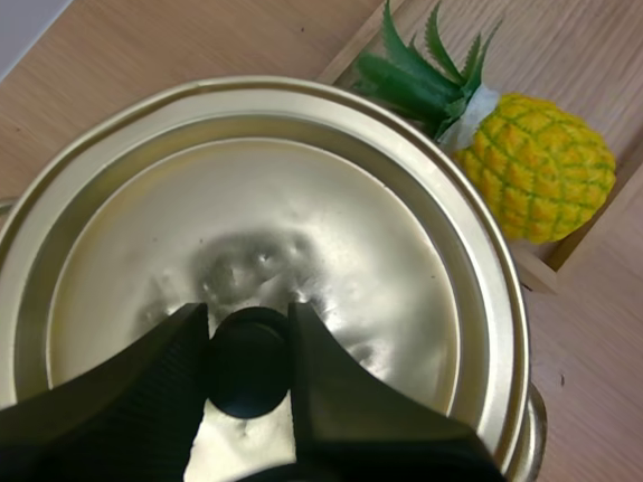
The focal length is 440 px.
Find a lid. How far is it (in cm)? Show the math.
Pixel: (234, 194)
Edge pixels: (3, 232), (518, 286)
Size in pixels = √((518 - 3)² + (286 - 232)²) = 518 px
Real size ≈ 15.8 cm
Distance = focal length × real size / size in pixels = 440 × 15.8 / 518 = 13.4 cm
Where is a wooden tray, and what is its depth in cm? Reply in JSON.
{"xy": [569, 43], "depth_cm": 23.7}
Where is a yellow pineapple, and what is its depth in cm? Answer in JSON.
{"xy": [541, 169], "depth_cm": 17.5}
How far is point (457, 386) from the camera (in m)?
0.140
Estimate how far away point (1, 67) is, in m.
0.247
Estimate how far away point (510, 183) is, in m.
0.181
